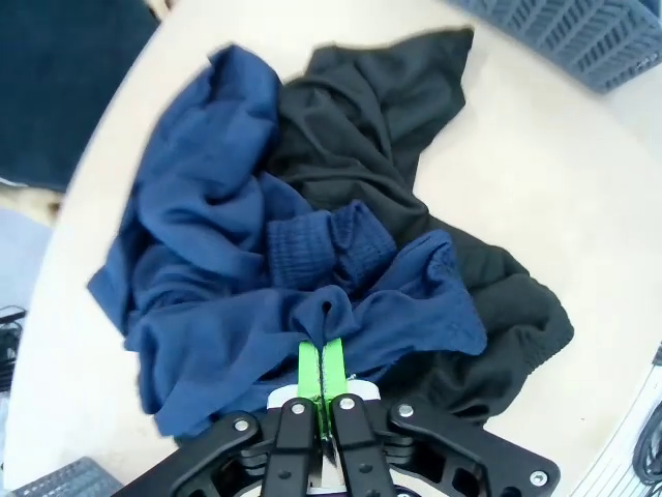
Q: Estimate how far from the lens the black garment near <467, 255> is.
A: roughly 262 millimeters
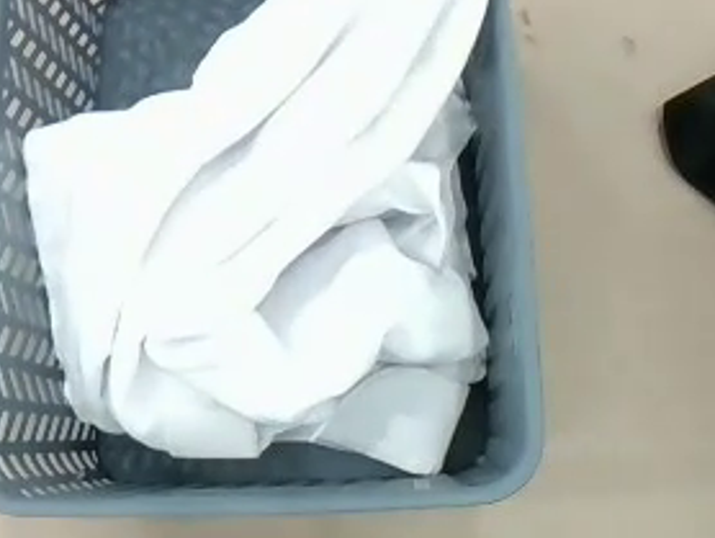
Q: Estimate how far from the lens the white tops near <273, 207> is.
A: roughly 359 millimeters
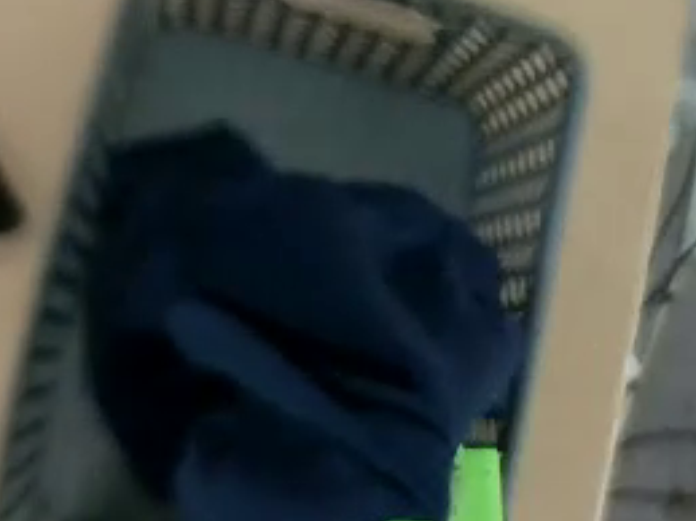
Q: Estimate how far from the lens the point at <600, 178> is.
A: roughly 584 millimeters
